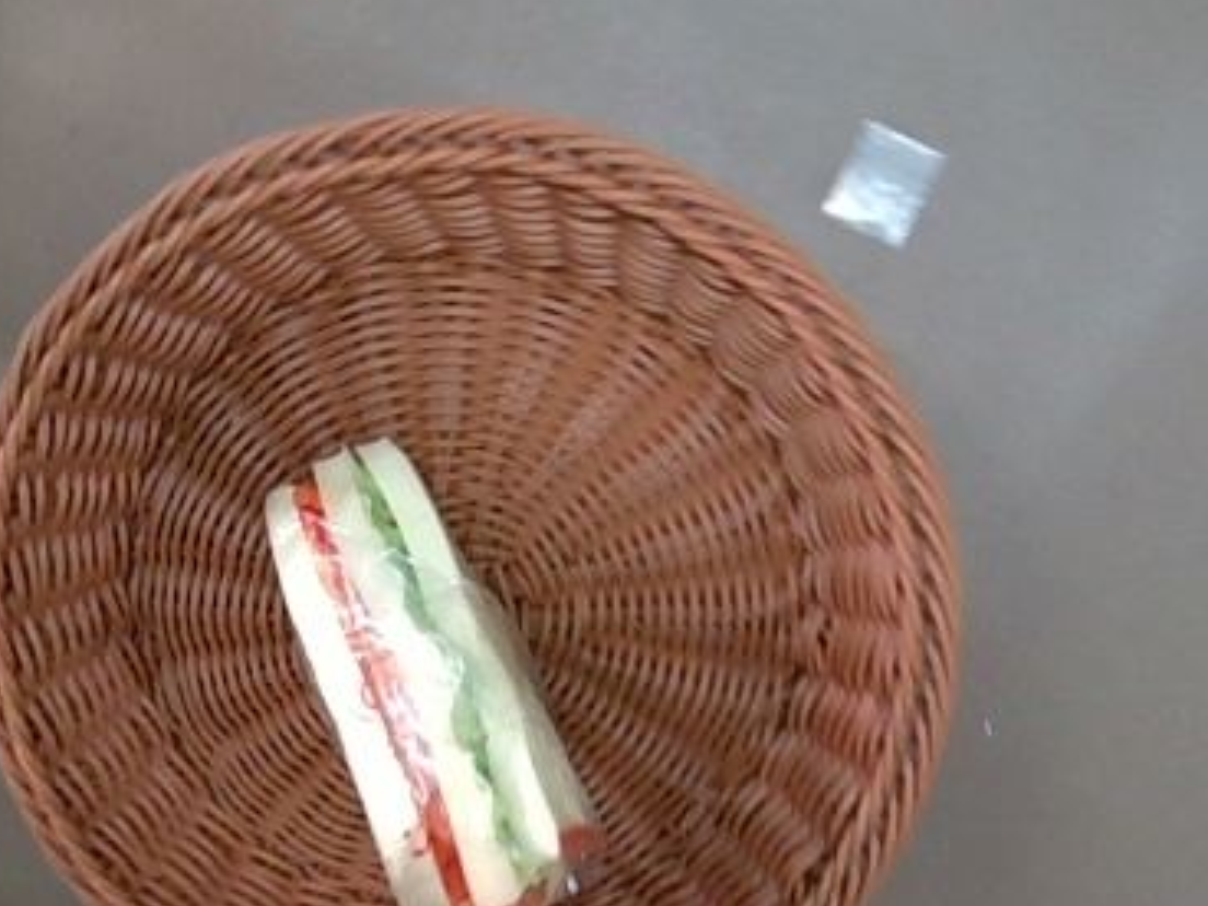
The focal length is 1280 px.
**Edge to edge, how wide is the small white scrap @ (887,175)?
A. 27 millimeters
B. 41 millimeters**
A

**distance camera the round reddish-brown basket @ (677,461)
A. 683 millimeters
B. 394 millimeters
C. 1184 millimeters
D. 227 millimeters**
B

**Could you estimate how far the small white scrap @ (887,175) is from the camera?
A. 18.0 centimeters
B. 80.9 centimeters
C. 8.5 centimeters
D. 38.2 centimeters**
D

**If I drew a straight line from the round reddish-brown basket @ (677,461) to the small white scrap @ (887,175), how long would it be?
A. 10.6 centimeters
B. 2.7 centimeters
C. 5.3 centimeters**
A

